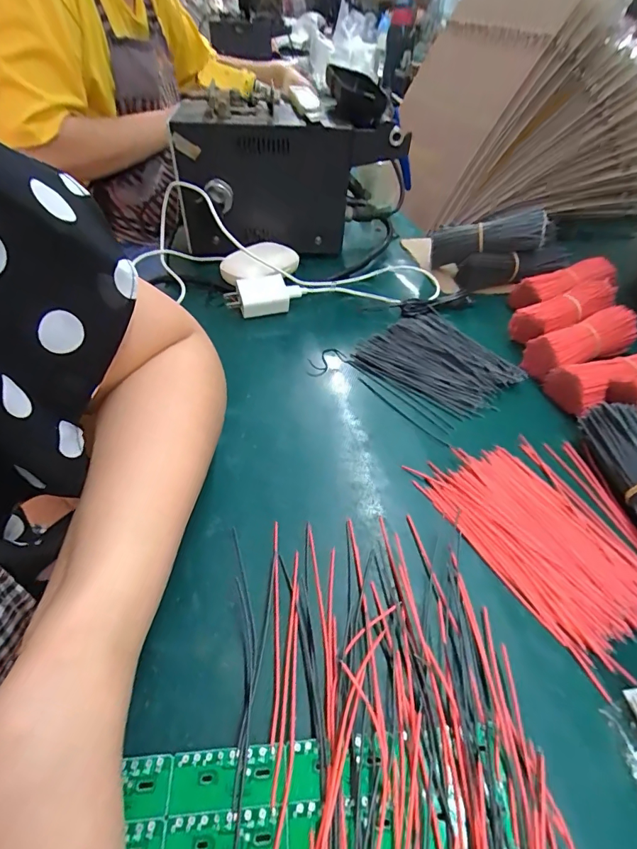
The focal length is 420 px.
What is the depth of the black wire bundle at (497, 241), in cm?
48.1
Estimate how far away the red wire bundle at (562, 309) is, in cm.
42.1
